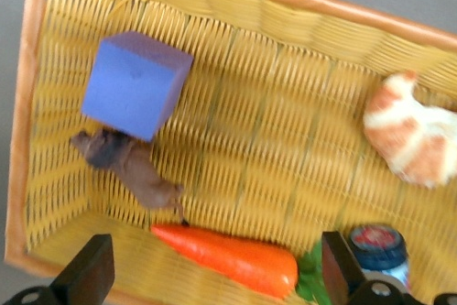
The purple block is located 5.6 inches from the end effector's fingertips.
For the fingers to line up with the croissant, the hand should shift 5.9 inches to the right.
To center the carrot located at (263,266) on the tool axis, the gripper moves 1.2 inches to the right and 3.9 inches down.
